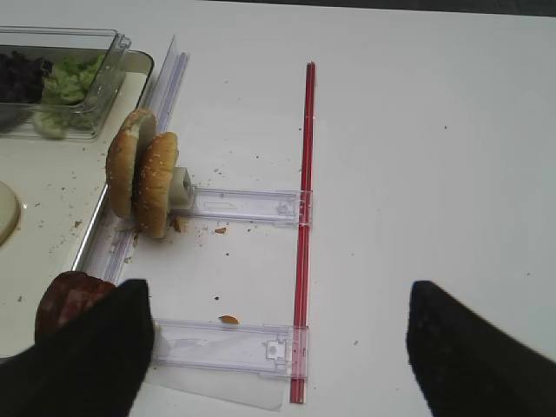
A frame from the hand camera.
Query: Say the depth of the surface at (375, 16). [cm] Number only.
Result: 61.5
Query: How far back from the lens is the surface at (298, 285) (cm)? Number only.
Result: 36.3
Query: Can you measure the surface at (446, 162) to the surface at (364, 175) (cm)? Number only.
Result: 9.1
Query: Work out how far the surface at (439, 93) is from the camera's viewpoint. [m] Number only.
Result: 0.517
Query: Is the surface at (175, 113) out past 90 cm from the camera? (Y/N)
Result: N
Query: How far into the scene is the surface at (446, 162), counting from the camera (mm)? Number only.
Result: 449
